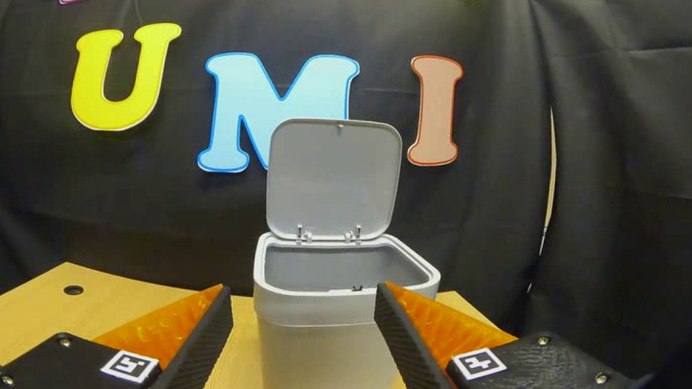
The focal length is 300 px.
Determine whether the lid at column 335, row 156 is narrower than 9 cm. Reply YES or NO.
NO
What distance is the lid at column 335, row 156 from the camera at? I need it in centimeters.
approx. 42.7 cm
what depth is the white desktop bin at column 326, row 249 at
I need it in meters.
approx. 0.444 m
